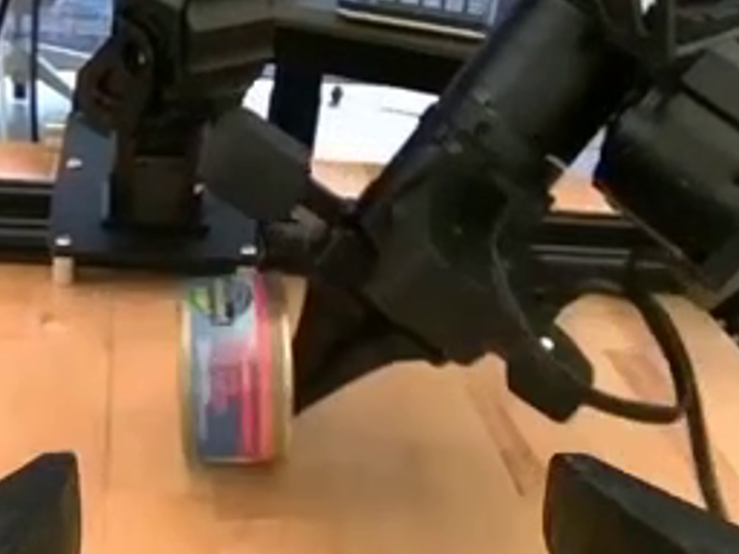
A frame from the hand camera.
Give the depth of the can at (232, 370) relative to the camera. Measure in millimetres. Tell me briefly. Maybe 396 mm.
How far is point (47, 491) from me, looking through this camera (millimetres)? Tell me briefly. Estimated at 89 mm.
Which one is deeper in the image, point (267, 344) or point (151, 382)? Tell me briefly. Point (151, 382) is farther.
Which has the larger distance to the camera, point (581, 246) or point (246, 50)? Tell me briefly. Point (581, 246) is more distant.
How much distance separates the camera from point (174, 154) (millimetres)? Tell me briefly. Looks like 534 mm.
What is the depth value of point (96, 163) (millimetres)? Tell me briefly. It's roughly 605 mm from the lens.
